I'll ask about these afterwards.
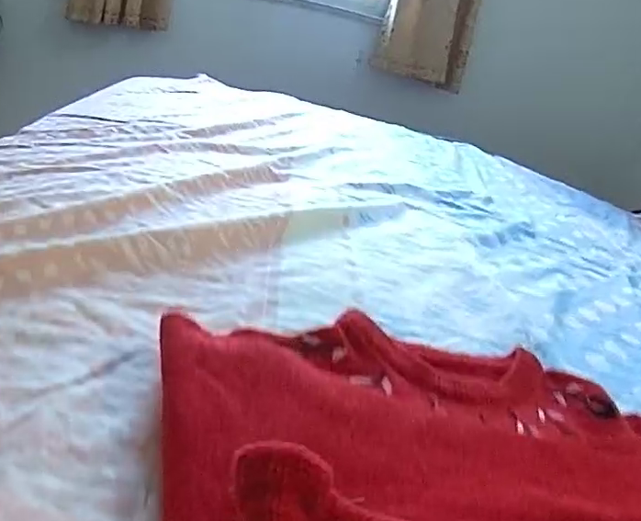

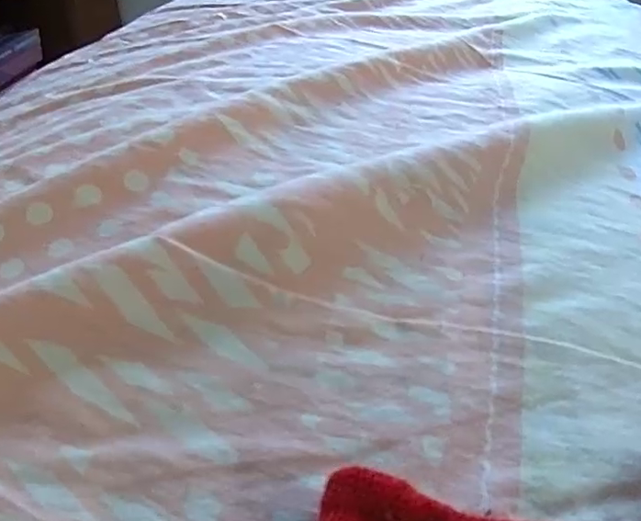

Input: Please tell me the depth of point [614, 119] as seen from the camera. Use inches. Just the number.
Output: 12.5
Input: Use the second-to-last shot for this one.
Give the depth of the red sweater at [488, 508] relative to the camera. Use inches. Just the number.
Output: 9.7
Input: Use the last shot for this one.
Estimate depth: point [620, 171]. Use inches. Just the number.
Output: 10.5
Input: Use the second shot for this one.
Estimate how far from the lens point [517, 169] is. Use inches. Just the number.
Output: 9.5
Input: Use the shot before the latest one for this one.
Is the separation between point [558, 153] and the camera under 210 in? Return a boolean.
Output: true
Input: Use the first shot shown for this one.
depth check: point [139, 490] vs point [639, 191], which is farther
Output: point [639, 191]
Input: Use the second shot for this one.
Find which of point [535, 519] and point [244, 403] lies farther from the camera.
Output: point [244, 403]
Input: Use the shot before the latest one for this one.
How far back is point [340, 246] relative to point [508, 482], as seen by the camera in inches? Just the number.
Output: 11.0
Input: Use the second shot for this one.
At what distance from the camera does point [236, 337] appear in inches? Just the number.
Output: 6.2
